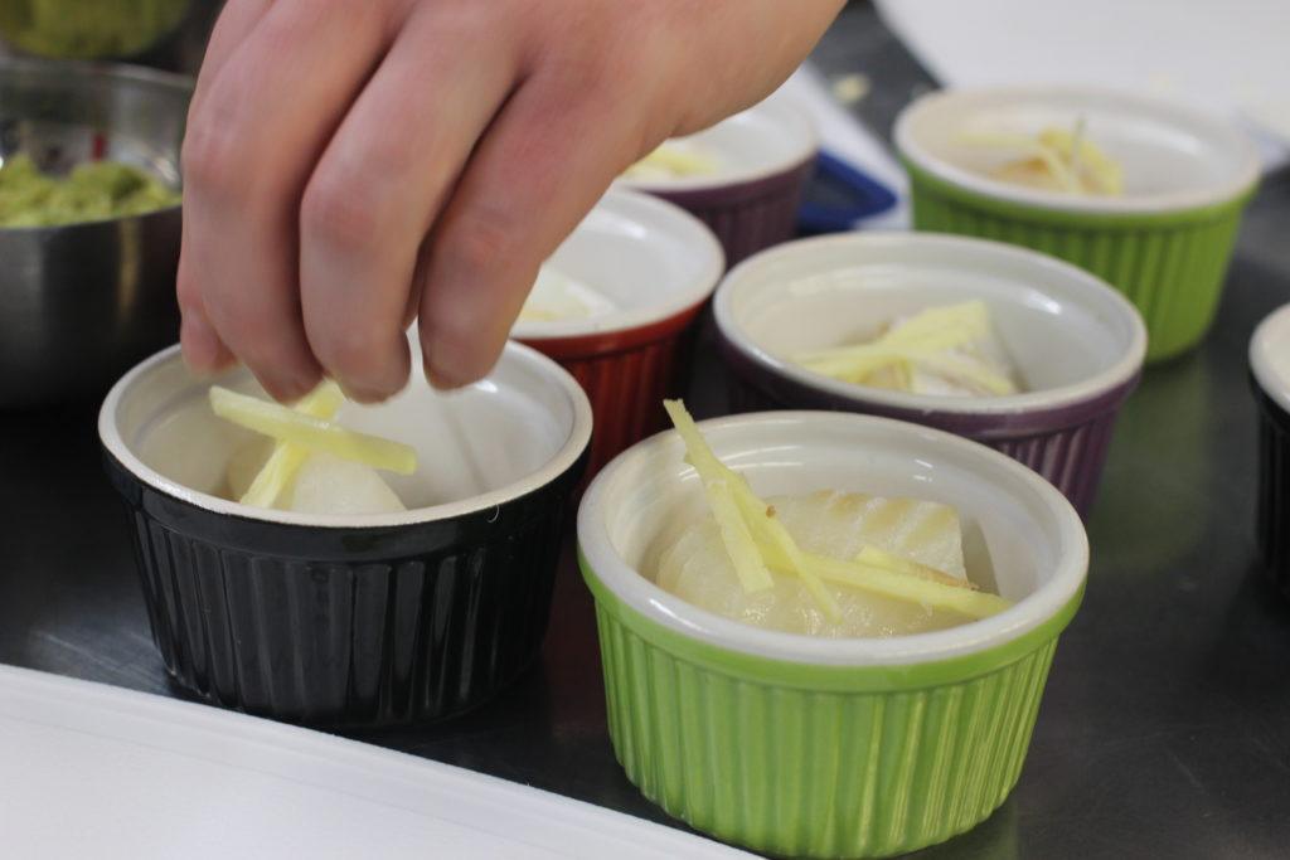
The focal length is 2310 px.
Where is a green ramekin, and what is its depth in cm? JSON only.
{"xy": [1094, 231], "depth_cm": 55.3}
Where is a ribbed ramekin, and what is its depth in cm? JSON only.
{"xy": [352, 572], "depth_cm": 39.6}
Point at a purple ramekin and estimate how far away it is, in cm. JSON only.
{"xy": [911, 280], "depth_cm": 52.7}
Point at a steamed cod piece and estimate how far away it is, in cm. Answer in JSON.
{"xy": [830, 539], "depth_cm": 41.3}
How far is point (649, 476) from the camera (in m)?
0.419
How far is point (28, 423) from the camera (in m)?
0.502
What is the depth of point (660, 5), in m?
0.338
